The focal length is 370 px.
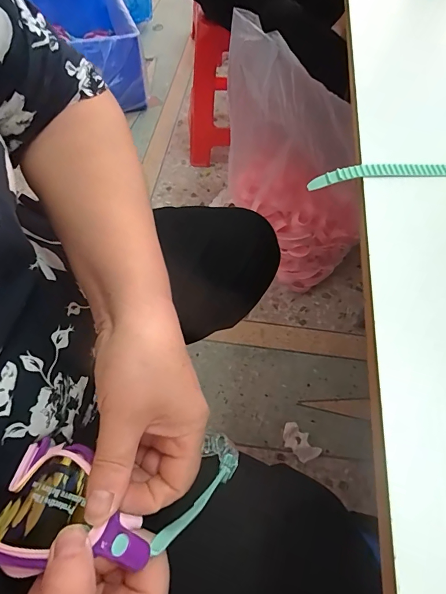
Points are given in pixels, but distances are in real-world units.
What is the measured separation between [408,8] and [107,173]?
654 mm

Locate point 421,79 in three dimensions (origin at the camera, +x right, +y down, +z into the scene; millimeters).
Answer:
(437, -478, 759)

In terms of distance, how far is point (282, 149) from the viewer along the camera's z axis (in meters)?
0.927

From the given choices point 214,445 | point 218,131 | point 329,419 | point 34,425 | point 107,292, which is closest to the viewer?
point 107,292

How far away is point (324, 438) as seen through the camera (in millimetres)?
900

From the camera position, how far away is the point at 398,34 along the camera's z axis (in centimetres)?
67.7

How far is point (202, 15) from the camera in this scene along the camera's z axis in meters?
1.015

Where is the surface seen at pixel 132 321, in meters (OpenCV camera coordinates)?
(-0.055, 0.015, 0.232)

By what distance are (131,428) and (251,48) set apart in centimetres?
80.2

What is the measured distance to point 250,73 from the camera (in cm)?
79.1

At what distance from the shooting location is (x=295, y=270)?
1069 mm

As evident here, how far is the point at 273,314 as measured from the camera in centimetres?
107.1

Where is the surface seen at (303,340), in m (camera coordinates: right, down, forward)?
(0.231, 0.122, 1.036)

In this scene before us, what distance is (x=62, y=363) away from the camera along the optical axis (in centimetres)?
29.9

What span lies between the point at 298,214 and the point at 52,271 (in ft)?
2.617

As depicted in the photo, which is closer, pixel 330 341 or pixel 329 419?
pixel 329 419

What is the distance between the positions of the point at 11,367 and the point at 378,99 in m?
1.032

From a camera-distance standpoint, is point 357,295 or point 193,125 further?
point 193,125

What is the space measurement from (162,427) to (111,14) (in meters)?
1.905

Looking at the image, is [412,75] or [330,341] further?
[330,341]

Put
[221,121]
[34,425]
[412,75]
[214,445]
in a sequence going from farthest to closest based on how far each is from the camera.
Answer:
[221,121] → [412,75] → [214,445] → [34,425]

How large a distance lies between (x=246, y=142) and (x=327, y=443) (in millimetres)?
790

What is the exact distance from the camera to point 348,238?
3.443 ft
